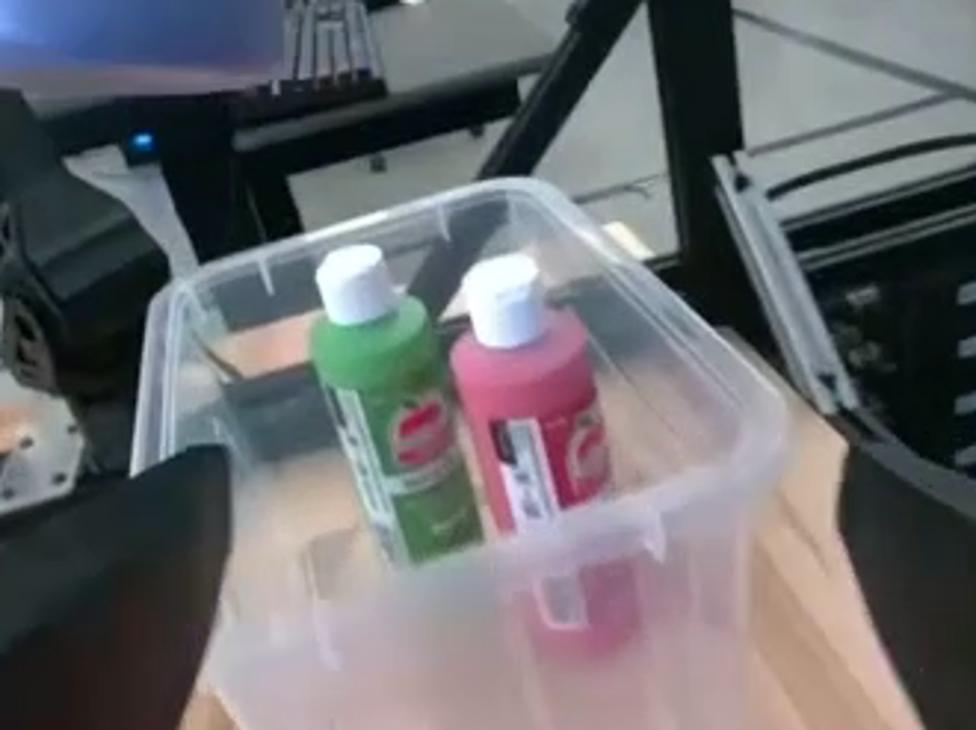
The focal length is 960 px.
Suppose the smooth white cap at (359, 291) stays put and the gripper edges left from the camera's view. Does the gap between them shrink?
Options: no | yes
yes
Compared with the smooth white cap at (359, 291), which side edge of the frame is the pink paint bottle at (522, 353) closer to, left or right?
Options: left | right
right
